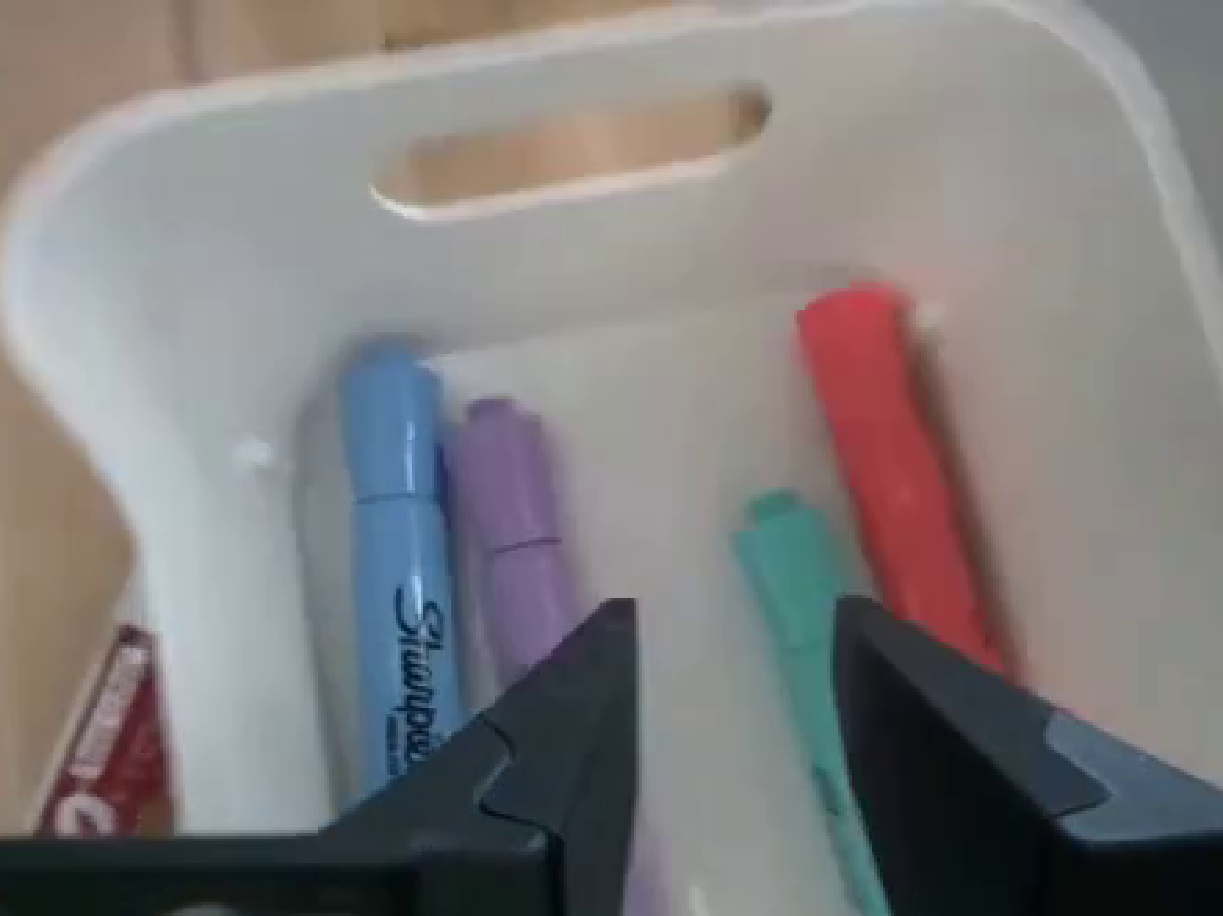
[INFO] depth to the red-capped marker at 853,319: 16 centimeters
[INFO] the blue cap at 385,383 depth (from camera): 16 centimeters
